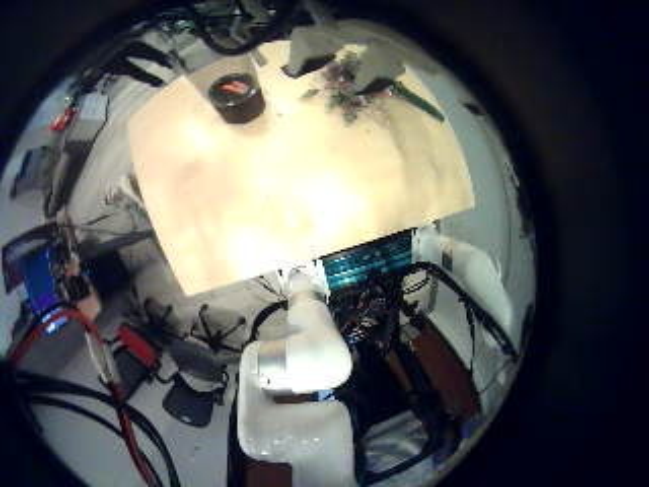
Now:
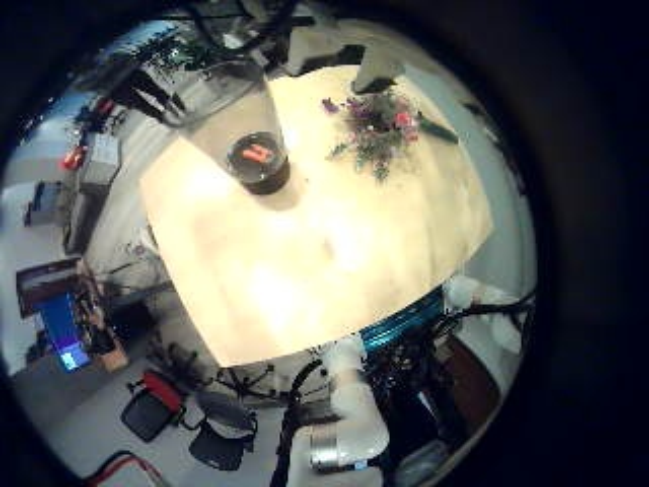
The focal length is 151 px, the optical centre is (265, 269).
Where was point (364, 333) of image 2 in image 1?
[327, 266]
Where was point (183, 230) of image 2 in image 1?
[162, 157]
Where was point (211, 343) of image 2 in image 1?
[179, 270]
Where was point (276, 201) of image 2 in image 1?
[250, 130]
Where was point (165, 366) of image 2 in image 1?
[141, 322]
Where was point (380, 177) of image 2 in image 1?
[348, 120]
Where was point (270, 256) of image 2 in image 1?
[239, 176]
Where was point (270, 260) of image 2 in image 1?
[238, 180]
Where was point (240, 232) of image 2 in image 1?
[213, 155]
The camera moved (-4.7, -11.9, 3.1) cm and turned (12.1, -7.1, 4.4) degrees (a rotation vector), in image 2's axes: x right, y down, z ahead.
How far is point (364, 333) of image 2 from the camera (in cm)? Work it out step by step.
Match in image 1: (327, 266)
Lens distortion: too large to triangulate
Estimated depth: about 37.6 cm
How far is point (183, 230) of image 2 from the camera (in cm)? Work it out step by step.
Match in image 1: (162, 157)
Lens distortion: too large to triangulate
Estimated depth: about 39.7 cm
